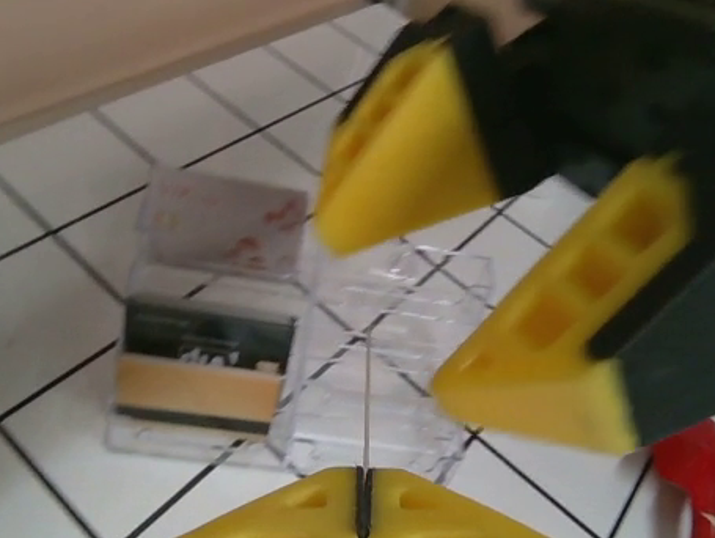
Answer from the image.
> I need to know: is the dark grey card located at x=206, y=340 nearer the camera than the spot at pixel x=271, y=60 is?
Yep
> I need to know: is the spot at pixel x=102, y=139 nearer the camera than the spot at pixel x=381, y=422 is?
Nope
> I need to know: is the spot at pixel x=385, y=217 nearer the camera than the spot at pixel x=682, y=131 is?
Nope
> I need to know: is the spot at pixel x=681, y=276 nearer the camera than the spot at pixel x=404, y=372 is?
Yep
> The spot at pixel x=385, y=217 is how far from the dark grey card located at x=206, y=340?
roughly 175mm
